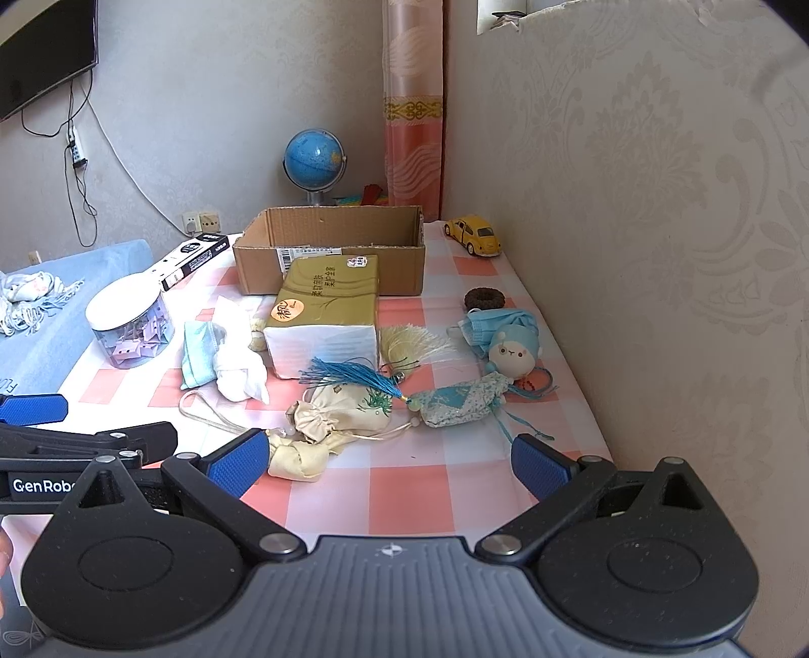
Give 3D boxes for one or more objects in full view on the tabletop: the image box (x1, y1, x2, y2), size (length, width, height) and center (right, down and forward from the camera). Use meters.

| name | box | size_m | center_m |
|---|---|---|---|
| beige drawstring pouch | [287, 384, 392, 443] | [0.073, 0.044, 0.033] | [-0.048, 0.066, 0.277] |

